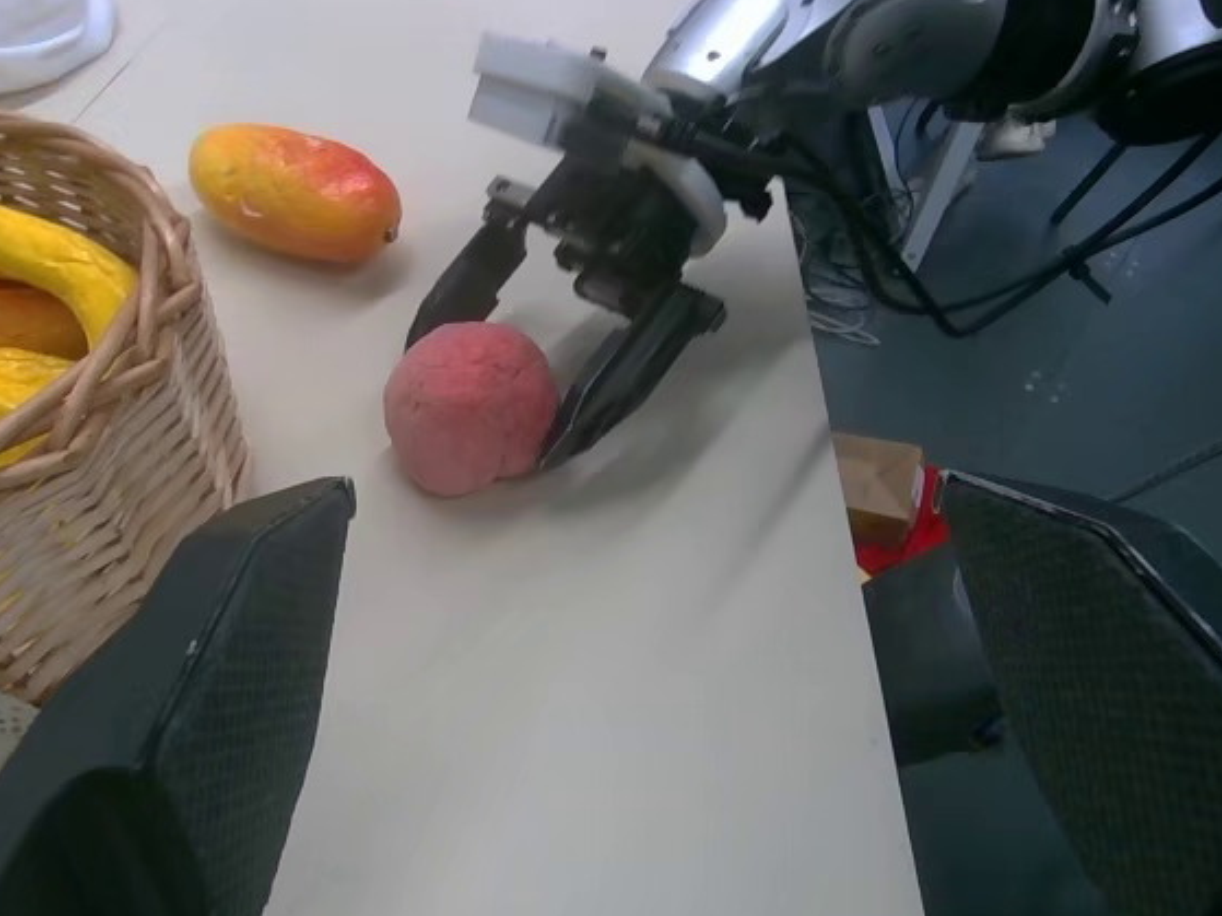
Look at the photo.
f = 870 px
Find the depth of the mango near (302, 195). Roughly 360 millimetres.
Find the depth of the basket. Roughly 192 millimetres.
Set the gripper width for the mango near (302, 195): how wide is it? Roughly 52 millimetres.
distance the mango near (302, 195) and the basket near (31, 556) Roughly 211 millimetres.
